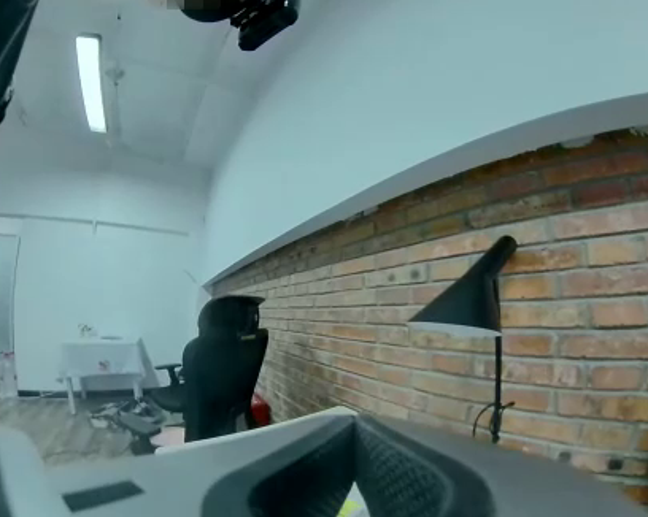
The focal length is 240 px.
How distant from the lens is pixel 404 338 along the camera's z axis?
630 mm

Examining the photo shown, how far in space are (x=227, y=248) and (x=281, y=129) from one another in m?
1.00

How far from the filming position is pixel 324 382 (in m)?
0.89

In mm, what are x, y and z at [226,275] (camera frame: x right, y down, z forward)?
(-929, 142, 2220)

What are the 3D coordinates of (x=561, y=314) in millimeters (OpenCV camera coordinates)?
(460, 93, 330)

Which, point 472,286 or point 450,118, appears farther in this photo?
point 450,118

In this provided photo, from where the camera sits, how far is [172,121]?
2.51 meters

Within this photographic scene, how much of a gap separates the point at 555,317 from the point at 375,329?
0.50 m

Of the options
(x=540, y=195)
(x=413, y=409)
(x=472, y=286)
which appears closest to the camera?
(x=472, y=286)

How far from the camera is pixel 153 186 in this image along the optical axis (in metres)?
2.97

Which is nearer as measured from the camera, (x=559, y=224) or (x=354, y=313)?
(x=559, y=224)

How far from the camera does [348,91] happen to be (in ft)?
2.66

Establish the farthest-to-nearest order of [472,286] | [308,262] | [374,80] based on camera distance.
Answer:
[308,262] > [374,80] > [472,286]

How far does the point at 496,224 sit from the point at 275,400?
1373mm

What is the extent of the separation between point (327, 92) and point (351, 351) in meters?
1.04

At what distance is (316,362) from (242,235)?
0.99 m

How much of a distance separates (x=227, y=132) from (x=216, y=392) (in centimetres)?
285.3

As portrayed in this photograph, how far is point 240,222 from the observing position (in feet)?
5.41

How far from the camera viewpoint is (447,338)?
52.7 centimetres

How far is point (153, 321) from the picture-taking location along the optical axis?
8.665ft

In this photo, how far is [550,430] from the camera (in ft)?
0.92

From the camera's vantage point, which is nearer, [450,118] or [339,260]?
[450,118]

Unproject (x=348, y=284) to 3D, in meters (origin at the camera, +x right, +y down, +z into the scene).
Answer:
(0.089, 0.094, 0.864)
